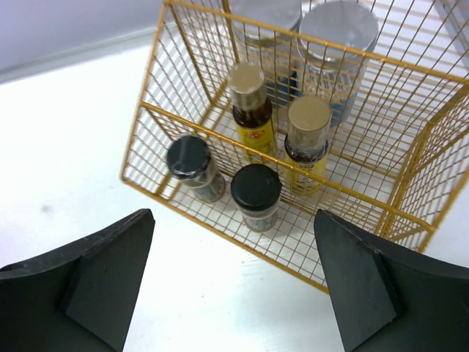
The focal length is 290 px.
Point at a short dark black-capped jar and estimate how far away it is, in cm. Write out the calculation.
Pixel: (191, 163)
Endpoints: (178, 178), (214, 161)
Size in the image = sqrt((214 - 178)^2 + (178 - 161)^2) = 40 px
Actual size: about 3.5 cm
Depth = focal length * actual size / size in the image = 290 * 3.5 / 40 = 25.4 cm
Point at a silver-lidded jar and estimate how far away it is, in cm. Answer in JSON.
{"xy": [333, 73], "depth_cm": 22.0}
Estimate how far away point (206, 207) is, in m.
0.382
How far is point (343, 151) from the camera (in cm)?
36.8
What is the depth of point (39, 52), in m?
0.532
